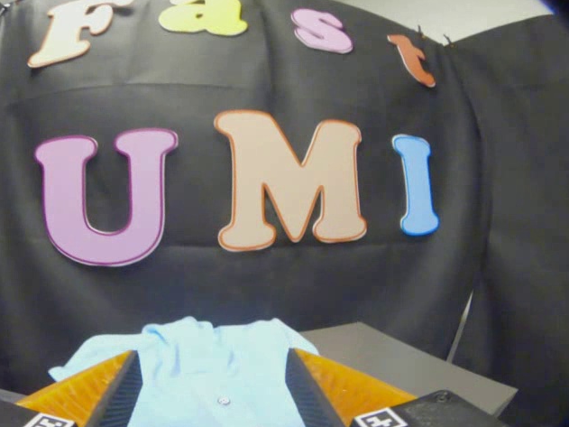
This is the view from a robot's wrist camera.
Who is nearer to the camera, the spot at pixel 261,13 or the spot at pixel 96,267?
spot at pixel 96,267
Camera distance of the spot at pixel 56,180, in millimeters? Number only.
433
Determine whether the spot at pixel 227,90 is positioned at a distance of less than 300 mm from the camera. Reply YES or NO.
NO
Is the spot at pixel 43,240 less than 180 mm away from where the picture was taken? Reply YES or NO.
NO
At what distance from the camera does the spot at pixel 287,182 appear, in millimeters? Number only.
564
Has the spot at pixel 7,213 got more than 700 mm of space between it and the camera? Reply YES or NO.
NO
